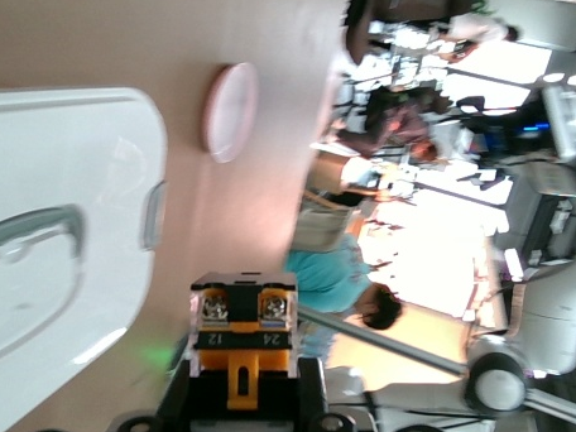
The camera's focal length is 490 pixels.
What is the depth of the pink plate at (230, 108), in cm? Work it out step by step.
Physical size ≈ 17.6 cm
Edge pixels: (217, 160), (242, 63)
Apparent size = sqrt((242 - 217)^2 + (160 - 63)^2) = 100 px
Depth = focal length * physical size / apparent size = 490 * 17.6 / 100 = 86.2 cm
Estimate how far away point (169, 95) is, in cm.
69.0
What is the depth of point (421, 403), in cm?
90.5
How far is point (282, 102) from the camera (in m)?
1.143
